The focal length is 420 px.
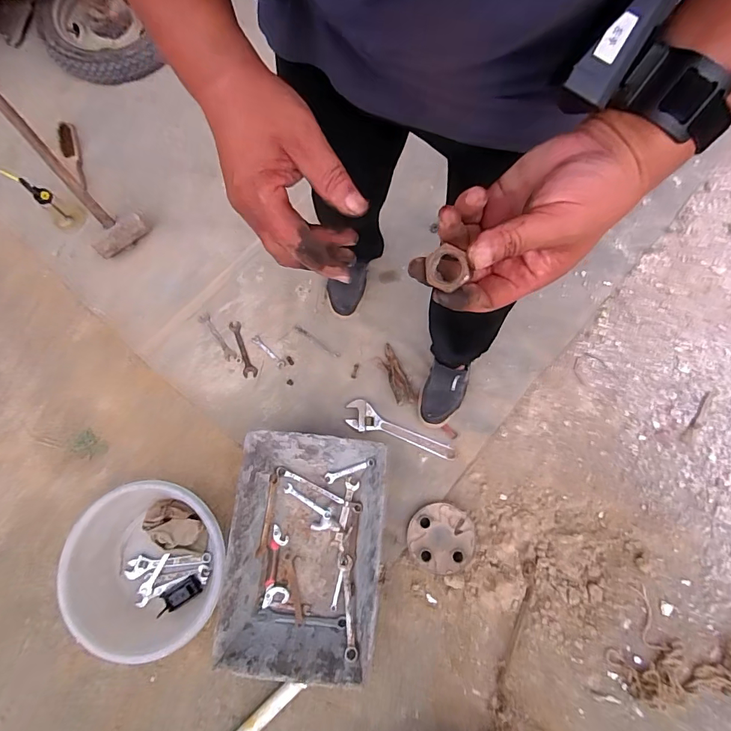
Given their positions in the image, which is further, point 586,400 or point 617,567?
point 586,400

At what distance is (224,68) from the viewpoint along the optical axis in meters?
0.258

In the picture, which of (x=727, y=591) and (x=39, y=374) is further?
(x=39, y=374)

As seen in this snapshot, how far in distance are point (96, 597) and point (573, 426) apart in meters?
1.145

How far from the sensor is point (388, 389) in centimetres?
105.3

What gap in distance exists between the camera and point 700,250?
3.809ft

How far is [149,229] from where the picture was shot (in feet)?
3.769

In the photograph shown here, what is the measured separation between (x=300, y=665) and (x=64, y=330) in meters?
1.009

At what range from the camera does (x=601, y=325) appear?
1.113 metres

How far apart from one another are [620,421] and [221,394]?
99.4 centimetres

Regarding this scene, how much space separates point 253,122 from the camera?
264 mm

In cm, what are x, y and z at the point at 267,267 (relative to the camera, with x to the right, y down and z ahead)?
(-26.0, -26.0, 112.3)

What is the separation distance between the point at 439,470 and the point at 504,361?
1.066ft

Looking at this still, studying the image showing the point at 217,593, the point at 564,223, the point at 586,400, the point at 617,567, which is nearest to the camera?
the point at 564,223

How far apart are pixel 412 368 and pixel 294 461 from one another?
1.202 feet

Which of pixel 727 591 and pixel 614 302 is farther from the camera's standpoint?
pixel 614 302

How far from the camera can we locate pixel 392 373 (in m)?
1.064

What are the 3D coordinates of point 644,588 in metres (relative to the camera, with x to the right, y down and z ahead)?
(0.609, 0.488, 0.922)

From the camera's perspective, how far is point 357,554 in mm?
950

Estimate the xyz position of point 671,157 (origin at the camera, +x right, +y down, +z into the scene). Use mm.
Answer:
(189, -128, 261)

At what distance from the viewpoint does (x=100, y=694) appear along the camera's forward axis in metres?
0.927

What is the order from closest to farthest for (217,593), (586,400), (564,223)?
1. (564,223)
2. (217,593)
3. (586,400)

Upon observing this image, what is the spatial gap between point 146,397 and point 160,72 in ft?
3.197
